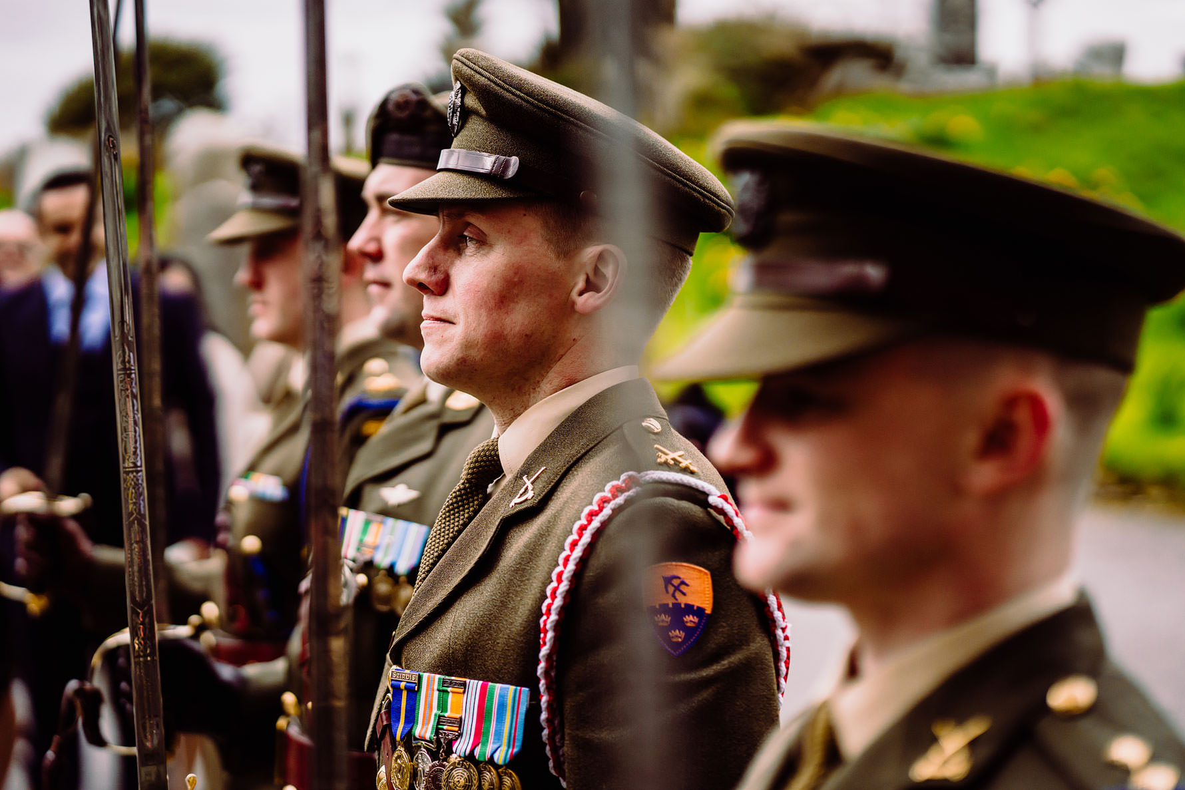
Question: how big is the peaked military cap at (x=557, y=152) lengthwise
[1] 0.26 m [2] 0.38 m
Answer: 1

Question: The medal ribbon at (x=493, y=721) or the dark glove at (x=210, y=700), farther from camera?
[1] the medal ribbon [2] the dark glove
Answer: 2

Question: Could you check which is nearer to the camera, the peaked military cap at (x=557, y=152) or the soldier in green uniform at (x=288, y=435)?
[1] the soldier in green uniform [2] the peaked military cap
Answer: 2

